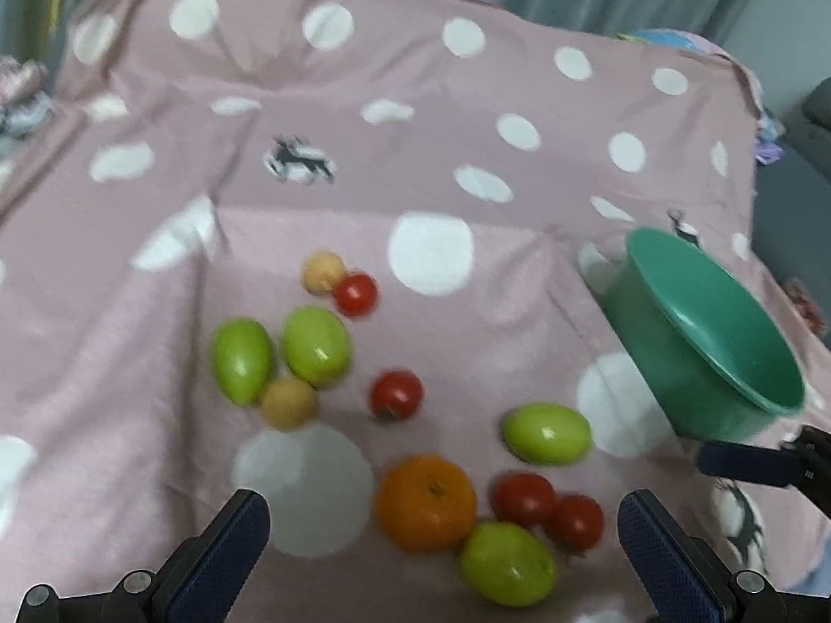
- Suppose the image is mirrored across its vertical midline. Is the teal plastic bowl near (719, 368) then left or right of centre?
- Left
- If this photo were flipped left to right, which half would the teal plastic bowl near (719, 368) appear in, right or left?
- Left
